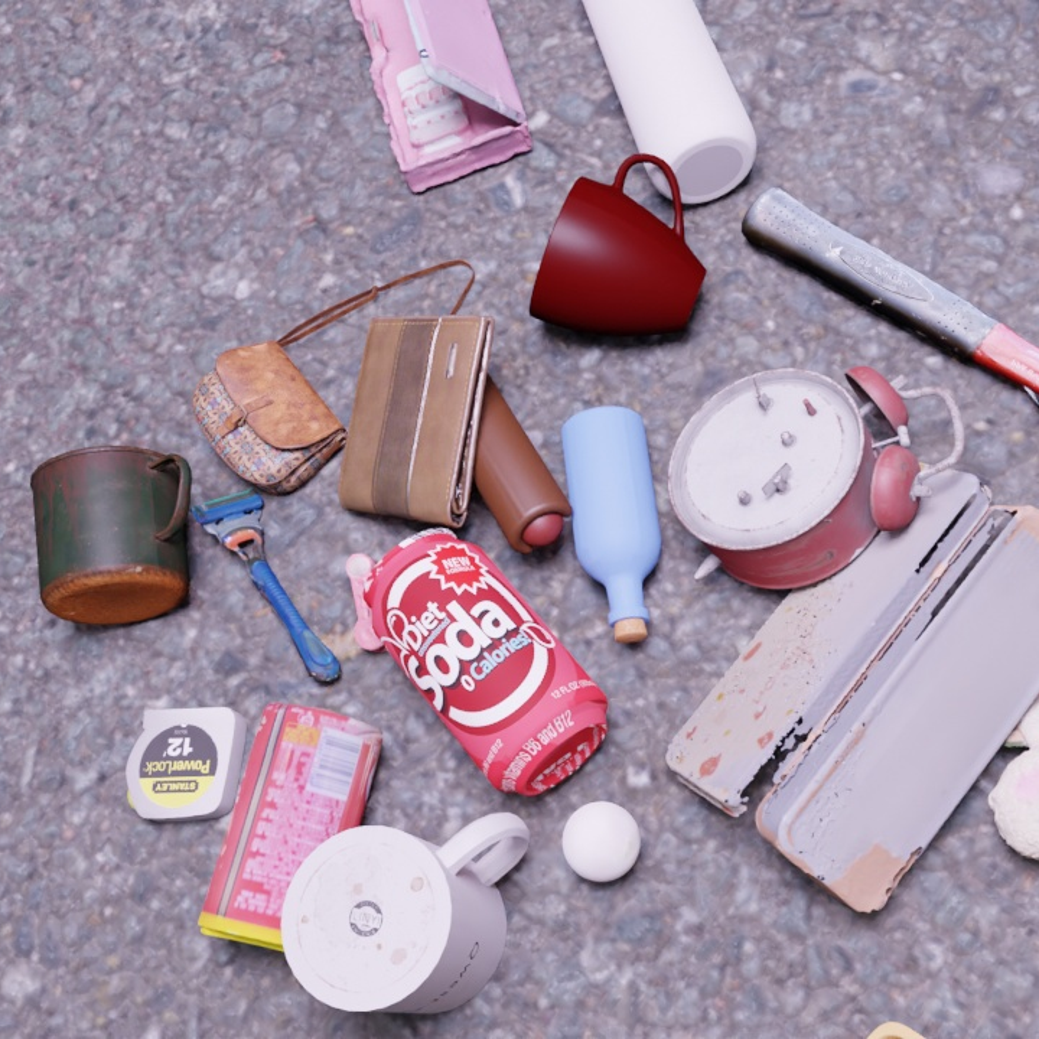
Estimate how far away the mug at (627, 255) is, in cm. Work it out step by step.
Edges: (634, 153), (634, 335)
Real size: about 10.7 cm
Size in the image = 335 - 153 = 182 px
Focal length: about 1320 px
Depth = focal length * real size / size in the image = 1320 * 10.7 / 182 = 77.6 cm
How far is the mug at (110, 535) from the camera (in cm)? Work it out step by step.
Edges: (110, 446), (110, 625)
Real size: about 10.4 cm
Size in the image = 625 - 446 = 179 px
Depth = focal length * real size / size in the image = 1320 * 10.4 / 179 = 76.7 cm
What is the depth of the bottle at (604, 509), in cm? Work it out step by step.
Edges: (598, 406), (632, 643)
Real size: about 13.3 cm
Size in the image = sqrt((632 - 598)^2 + (643 - 406)^2) = 239 px
Depth = focal length * real size / size in the image = 1320 * 13.3 / 239 = 73.5 cm
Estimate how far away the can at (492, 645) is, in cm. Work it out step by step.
Edges: (353, 554), (563, 779)
Real size: about 16.5 cm
Size in the image = sqrt((563 - 353)^2 + (779 - 554)^2) = 308 px
Depth = focal length * real size / size in the image = 1320 * 16.5 / 308 = 70.7 cm
